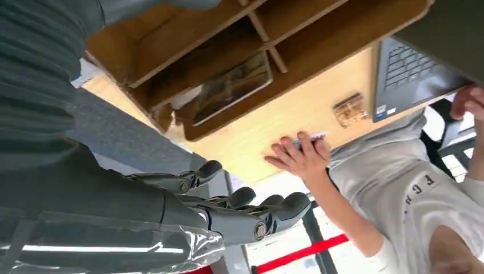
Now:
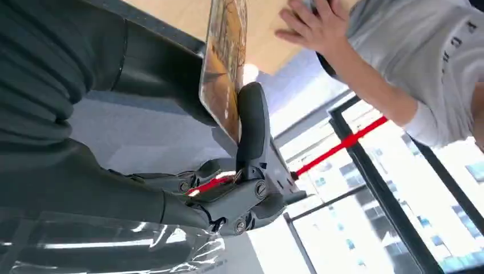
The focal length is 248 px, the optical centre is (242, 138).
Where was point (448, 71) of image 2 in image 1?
[410, 213]
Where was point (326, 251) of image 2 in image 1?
out of view
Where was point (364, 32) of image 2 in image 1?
[342, 158]
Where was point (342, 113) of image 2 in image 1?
[314, 209]
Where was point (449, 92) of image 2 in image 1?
[410, 234]
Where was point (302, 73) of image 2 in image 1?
hidden
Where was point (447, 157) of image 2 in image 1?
out of view
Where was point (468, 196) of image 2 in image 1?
out of view
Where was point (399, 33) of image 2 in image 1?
[371, 167]
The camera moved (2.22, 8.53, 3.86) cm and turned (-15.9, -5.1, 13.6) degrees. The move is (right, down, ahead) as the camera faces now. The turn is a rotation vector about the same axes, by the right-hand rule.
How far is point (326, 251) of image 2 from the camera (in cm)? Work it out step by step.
Match in image 1: out of view, so can't triangulate
Depth ≈ 351.7 cm
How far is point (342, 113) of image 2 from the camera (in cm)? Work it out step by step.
Match in image 1: (314, 209)
Lens distortion: small
Corrected for the turn = (314, 209) rotated by (15.9, 5.1, -13.6) degrees = (343, 119)
Shift in y = 119 − 113 = 6 px, too small to triangulate
Depth ≈ 354.5 cm
